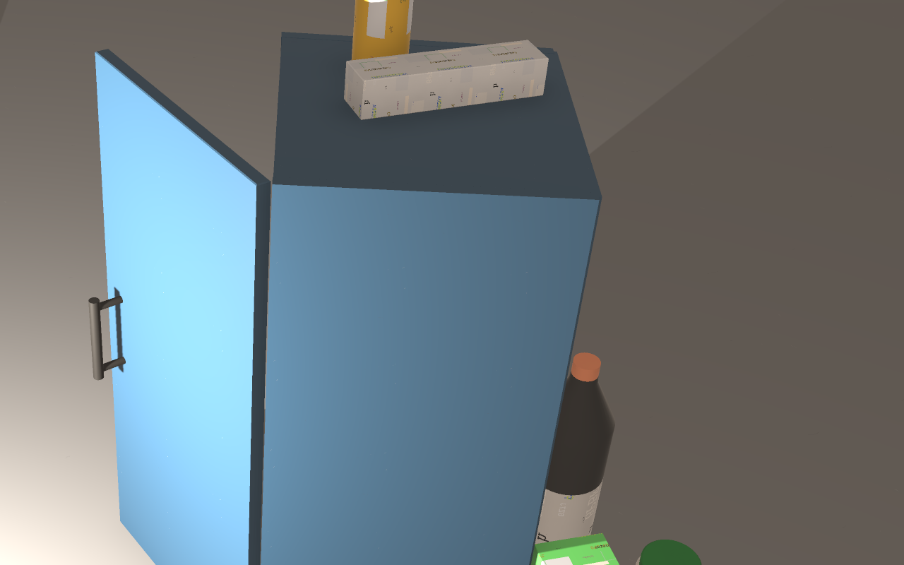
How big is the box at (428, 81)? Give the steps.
Actual size ≈ 19.2 cm
Edges: (344, 91), (546, 68)
Size in pixels = √((546 - 344)² + (91 - 68)²) = 203 px
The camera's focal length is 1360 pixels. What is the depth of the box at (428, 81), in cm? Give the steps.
Distance = focal length · actual size / size in pixels = 1360 · 19.2 / 203 = 128.6 cm
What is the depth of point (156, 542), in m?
1.545
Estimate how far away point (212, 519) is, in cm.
139.6
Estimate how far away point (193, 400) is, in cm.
133.9
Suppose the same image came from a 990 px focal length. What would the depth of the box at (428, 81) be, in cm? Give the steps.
Distance = focal length · actual size / size in pixels = 990 · 19.2 / 203 = 93.6 cm
